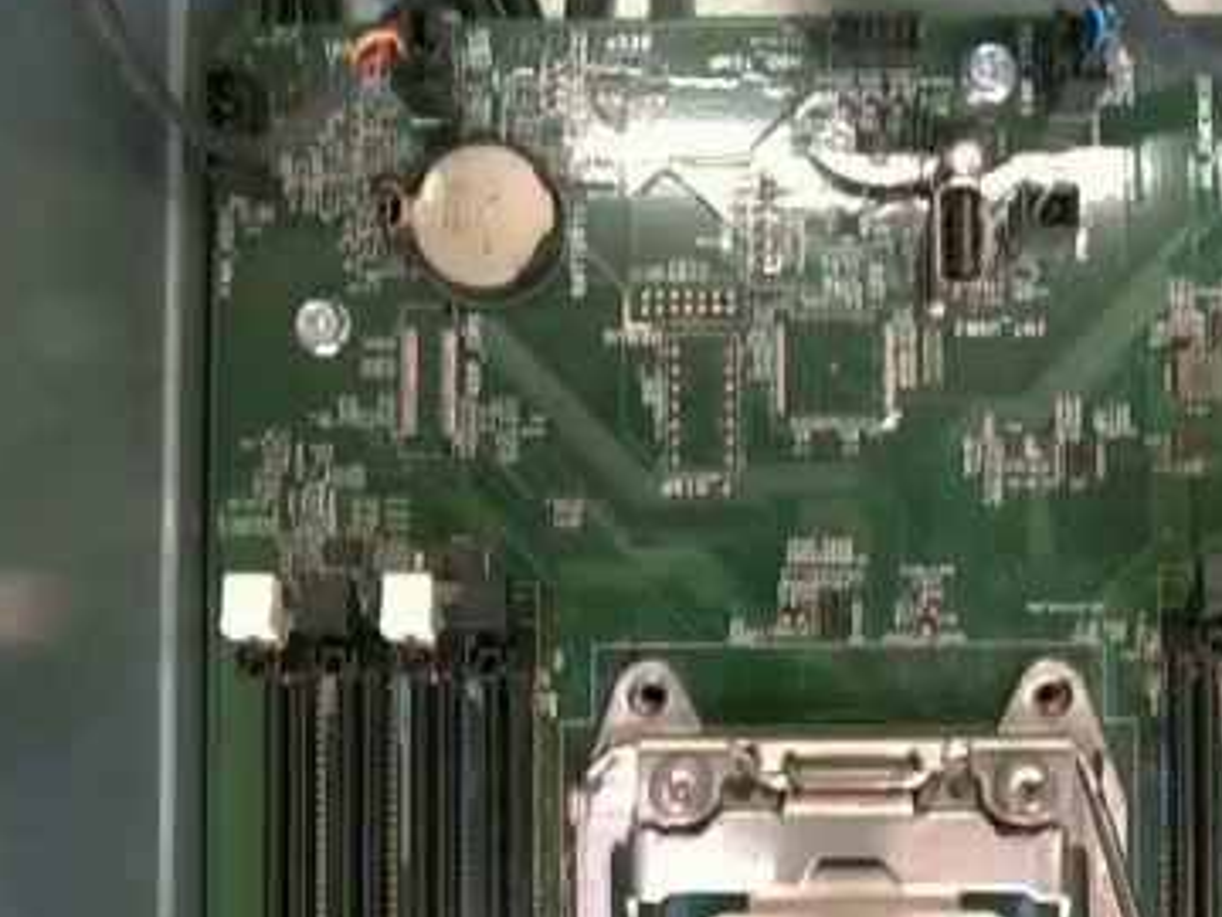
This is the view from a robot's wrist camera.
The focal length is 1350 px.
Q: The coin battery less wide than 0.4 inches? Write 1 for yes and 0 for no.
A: 0
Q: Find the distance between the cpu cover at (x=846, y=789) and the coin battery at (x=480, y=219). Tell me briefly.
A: That's roughly 3.6 inches.
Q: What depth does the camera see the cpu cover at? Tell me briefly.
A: Somewhere near 7.1 inches.
